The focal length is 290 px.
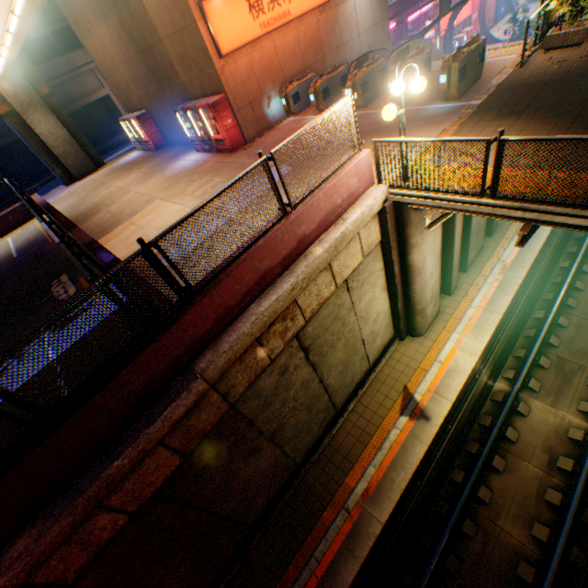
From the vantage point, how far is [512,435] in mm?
9125

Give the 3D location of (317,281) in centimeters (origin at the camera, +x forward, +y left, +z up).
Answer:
(671, -53, 28)

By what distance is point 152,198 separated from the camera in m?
12.5

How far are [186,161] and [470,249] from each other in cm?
1374

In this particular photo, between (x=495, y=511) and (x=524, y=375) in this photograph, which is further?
(x=524, y=375)

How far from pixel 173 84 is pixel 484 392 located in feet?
61.4

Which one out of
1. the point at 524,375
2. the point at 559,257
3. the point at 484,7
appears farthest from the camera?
the point at 484,7

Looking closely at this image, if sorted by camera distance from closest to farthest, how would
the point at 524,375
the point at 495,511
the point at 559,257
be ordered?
the point at 495,511, the point at 524,375, the point at 559,257

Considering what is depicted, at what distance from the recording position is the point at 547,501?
7.99 m

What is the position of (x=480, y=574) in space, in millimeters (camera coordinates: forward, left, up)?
(7492, -4765, -7153)

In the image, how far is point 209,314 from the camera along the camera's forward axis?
517cm

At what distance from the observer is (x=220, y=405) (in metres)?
5.82

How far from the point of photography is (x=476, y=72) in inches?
375

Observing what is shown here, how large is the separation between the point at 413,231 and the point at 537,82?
5807mm

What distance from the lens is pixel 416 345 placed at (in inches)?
429

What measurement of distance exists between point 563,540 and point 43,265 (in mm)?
18222

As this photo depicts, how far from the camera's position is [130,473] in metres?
4.87

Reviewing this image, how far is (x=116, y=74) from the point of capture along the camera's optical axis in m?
17.1

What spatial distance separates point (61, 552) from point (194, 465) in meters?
2.16

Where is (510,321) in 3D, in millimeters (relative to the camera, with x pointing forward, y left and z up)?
(11219, -8256, -1034)

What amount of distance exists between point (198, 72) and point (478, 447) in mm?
17251

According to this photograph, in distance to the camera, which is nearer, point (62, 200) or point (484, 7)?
point (62, 200)

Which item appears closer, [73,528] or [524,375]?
[73,528]
